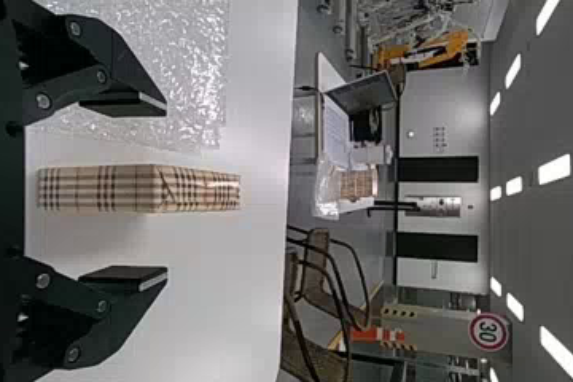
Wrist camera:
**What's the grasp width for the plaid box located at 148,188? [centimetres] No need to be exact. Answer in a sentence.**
Measured across, the plaid box located at 148,188 comes to 3 centimetres.

